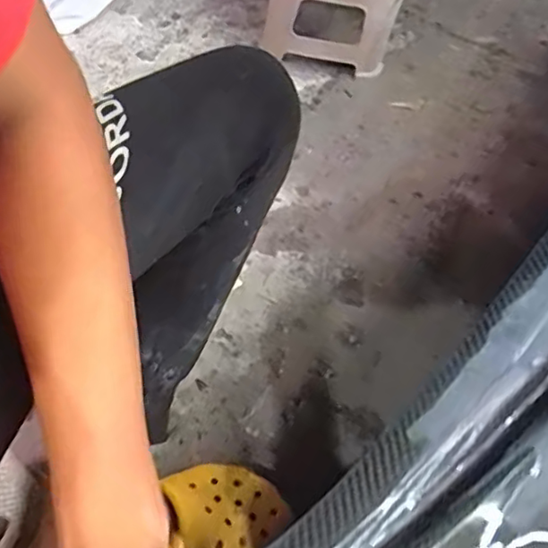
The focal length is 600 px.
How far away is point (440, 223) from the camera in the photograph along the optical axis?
36.57 inches

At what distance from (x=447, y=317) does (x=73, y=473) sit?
630mm

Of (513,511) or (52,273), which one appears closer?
(52,273)

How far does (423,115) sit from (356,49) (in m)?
0.162

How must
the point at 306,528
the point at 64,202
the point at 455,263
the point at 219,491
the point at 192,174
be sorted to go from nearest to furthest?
the point at 64,202
the point at 306,528
the point at 192,174
the point at 219,491
the point at 455,263

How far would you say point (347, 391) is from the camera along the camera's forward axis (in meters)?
0.766

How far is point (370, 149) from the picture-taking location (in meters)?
1.005

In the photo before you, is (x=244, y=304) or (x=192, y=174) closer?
(x=192, y=174)

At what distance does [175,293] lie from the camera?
49.3 centimetres

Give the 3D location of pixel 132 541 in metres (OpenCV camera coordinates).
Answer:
(-0.073, 0.134, 0.303)

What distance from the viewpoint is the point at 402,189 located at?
3.146 ft

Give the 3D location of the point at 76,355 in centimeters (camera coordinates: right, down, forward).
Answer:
(-10.1, 4.1, 29.5)

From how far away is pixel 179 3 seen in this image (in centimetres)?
117.5

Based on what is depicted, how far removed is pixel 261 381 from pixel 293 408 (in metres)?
0.050

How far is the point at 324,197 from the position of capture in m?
0.925

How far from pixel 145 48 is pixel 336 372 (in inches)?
27.16

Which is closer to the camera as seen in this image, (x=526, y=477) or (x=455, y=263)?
(x=526, y=477)

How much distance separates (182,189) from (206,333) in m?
0.154

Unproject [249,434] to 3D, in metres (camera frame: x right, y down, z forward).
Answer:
(-0.032, 0.183, 0.704)

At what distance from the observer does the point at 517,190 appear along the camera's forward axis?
98.4 centimetres

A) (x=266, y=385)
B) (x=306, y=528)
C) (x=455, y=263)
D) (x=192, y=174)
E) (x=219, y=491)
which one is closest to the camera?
(x=306, y=528)

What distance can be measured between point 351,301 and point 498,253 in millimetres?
232

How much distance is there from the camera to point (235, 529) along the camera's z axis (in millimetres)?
591
